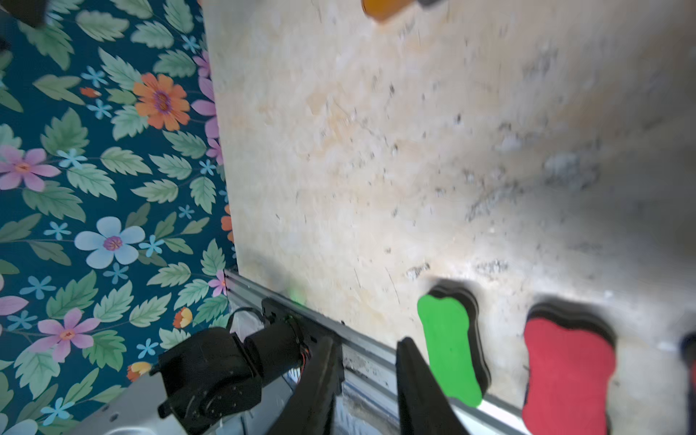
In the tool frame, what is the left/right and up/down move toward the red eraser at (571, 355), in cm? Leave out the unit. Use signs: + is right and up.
[+11, -3]

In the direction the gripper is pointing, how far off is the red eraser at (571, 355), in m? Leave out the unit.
0.02

